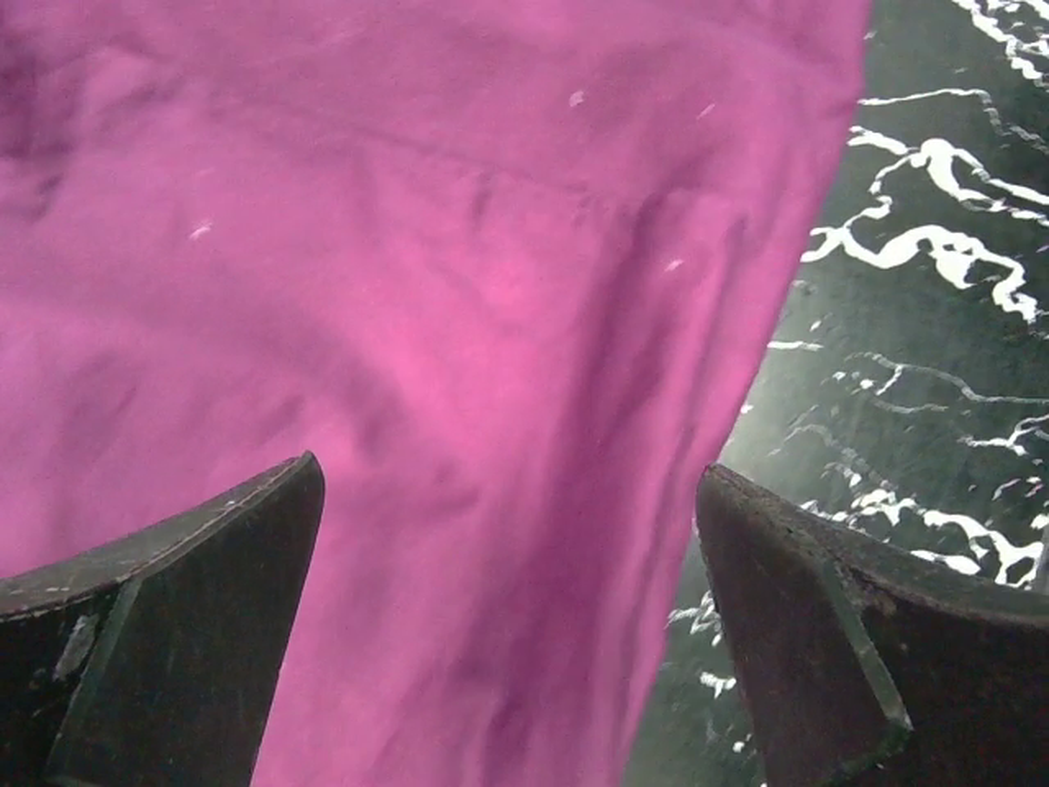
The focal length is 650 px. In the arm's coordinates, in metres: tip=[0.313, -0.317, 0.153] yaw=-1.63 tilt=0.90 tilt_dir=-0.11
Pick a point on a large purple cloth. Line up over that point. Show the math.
Large purple cloth: at (467, 250)
Spot straight below the gripper: (492, 453)
Error right in the picture ≈ -0.009 m
Error up in the picture ≈ 0.076 m
Picture right, in the arm's axes = (cos(yaw), sin(yaw)) = (cos(-1.63), sin(-1.63)) = (-0.059, -0.998)
Picture up, in the arm's axes = (-sin(yaw), cos(yaw)) = (0.998, -0.059)
Move = error right × picture right + error up × picture up = -0.009 × (-0.059, -0.998) + 0.076 × (0.998, -0.059) = (0.076, 0.004) m
Target = tip + move = (0.313, -0.317) + (0.076, 0.004) = (0.389, -0.313) m
Length of the move = √(0.076² + 0.004²) = 0.076 m
Already lined up (within 0.02 m)? 0.076 ≥ 0.02, so no
